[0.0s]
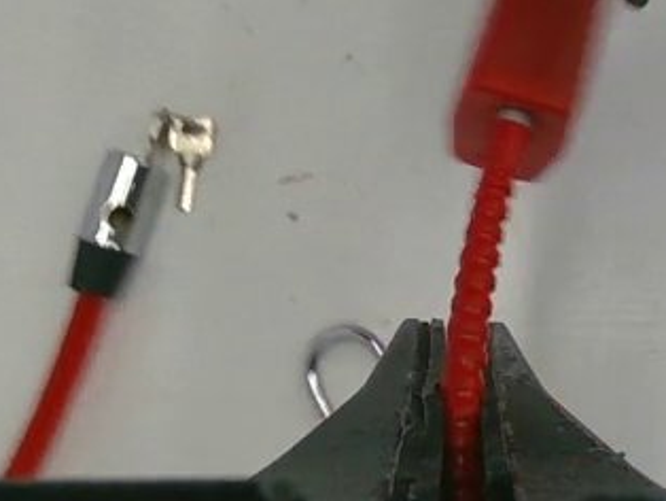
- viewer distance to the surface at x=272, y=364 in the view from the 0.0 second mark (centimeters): 35.6
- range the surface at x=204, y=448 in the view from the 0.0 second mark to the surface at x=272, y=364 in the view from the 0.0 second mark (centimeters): 4.5
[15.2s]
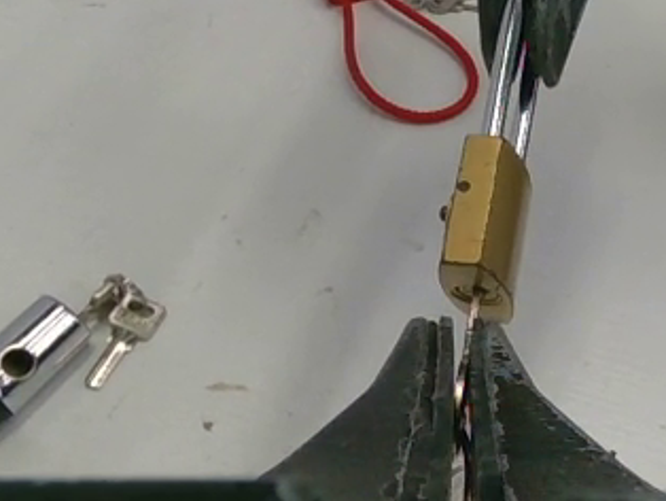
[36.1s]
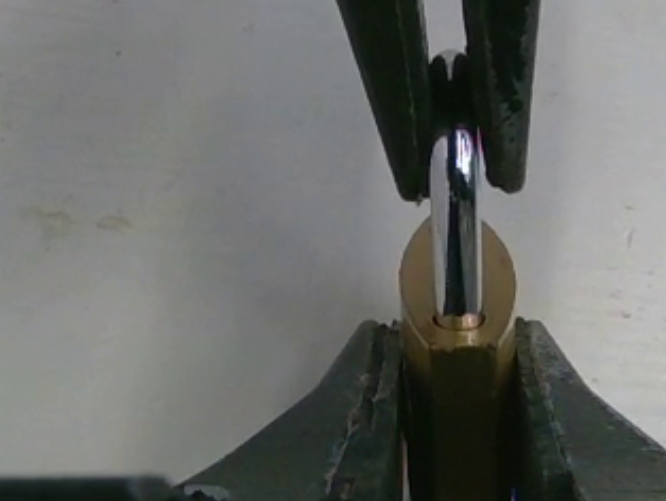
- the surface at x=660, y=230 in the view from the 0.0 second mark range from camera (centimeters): 31.7
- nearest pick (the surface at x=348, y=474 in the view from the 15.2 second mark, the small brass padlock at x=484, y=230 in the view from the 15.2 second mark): surface at x=348, y=474 in the view from the 15.2 second mark
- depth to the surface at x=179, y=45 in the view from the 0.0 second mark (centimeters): 38.7
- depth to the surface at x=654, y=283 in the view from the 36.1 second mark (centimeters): 16.5
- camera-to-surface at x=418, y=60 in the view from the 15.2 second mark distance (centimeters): 43.3
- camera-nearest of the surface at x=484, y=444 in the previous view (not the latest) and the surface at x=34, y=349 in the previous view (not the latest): surface at x=484, y=444 in the previous view (not the latest)
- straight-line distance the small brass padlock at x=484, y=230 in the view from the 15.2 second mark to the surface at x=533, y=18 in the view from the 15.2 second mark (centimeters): 5.1
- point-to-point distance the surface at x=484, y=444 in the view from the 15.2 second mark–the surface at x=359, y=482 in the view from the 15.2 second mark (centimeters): 1.7
